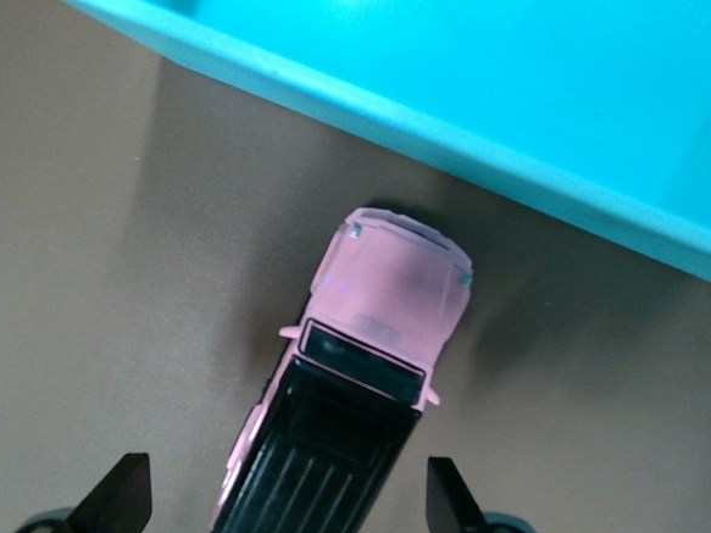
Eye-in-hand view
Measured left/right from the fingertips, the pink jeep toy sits 1.8 cm to the right.
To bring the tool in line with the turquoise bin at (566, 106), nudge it right.
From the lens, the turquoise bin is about 16.6 cm away.
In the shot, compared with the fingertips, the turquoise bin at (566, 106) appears higher.
